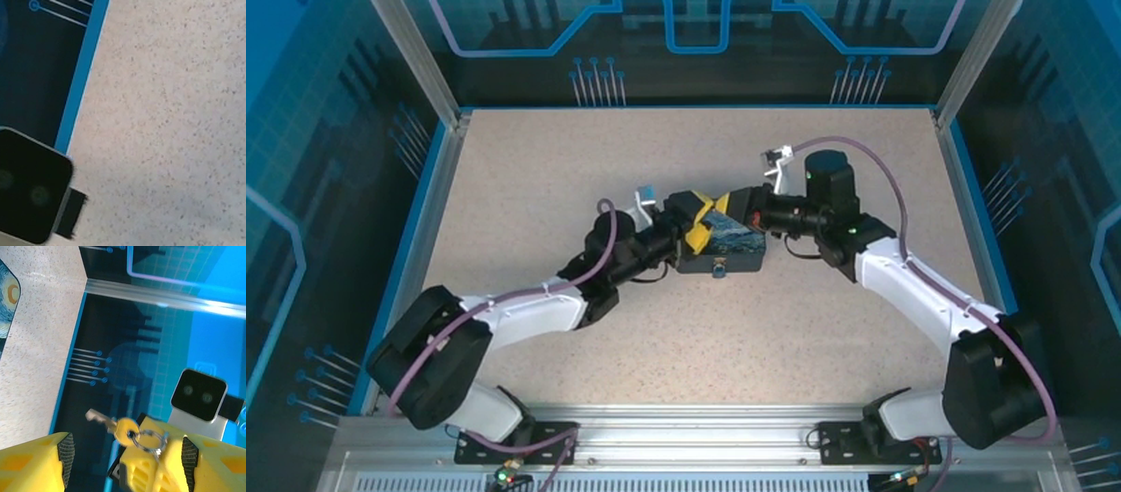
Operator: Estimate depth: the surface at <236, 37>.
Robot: 44.8 cm
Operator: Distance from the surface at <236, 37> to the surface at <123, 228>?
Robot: 23.4 cm
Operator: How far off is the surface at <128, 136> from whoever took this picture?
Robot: 56.3 cm
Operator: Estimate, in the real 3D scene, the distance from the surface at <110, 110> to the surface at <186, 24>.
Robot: 15.8 cm
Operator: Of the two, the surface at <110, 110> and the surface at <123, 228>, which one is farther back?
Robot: the surface at <110, 110>
